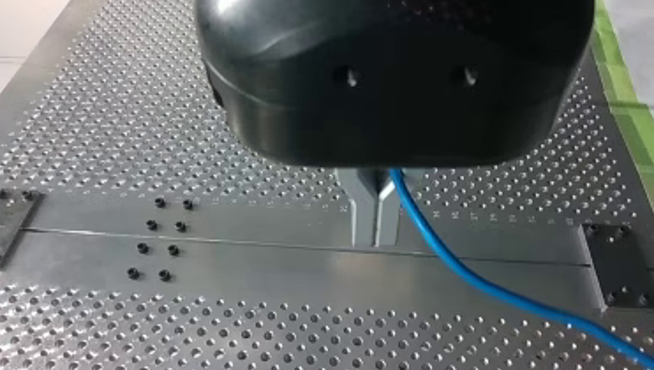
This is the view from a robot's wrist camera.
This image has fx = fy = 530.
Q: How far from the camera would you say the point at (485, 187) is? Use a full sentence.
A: Seen from the camera, the point at (485, 187) lies at a depth of 23.5 in.
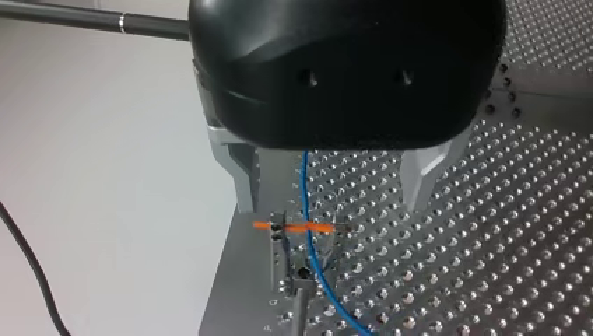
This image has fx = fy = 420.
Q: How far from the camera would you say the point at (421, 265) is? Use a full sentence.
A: Seen from the camera, the point at (421, 265) lies at a depth of 13.9 in.
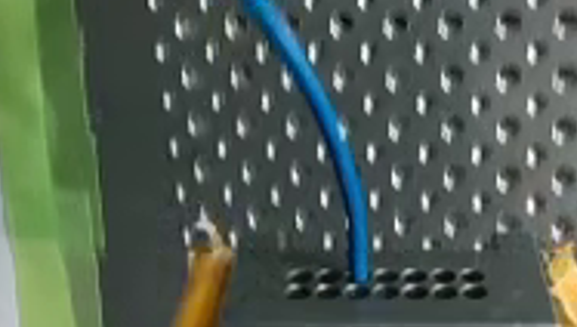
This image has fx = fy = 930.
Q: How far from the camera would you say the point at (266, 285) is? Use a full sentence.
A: Seen from the camera, the point at (266, 285) lies at a depth of 4.7 in.
